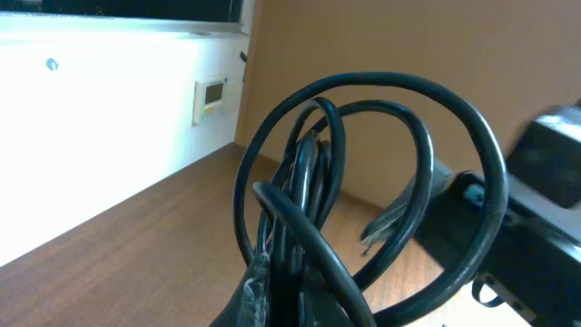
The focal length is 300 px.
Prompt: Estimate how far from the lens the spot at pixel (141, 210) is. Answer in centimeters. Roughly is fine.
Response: 69 centimeters

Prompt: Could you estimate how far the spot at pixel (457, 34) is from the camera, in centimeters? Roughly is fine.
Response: 70 centimeters

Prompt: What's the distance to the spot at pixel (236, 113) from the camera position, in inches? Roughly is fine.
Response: 41 inches

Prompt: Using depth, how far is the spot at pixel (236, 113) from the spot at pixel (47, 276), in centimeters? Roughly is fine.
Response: 68 centimeters

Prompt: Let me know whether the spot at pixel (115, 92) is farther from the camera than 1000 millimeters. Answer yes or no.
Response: no

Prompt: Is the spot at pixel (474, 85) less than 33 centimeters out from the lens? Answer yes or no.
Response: no

